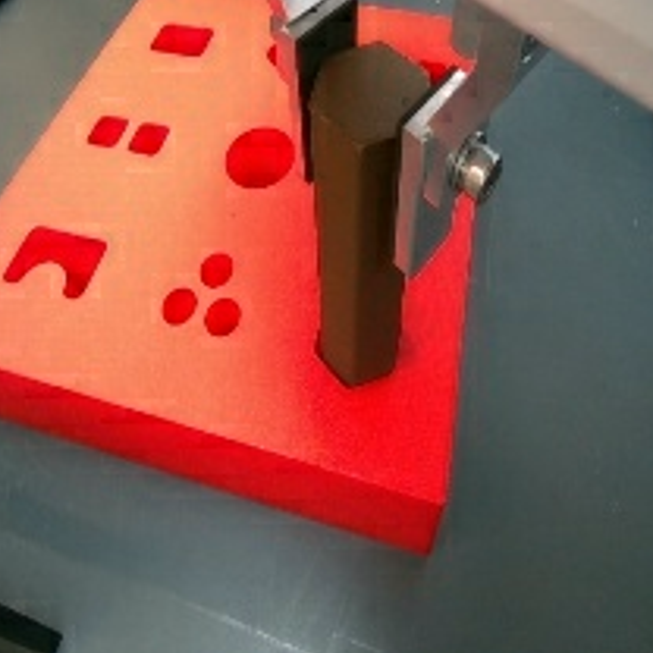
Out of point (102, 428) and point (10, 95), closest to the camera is point (102, 428).
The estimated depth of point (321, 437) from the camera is 0.182 m.
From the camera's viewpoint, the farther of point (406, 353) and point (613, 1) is point (406, 353).
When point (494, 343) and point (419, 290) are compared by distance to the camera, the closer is point (419, 290).
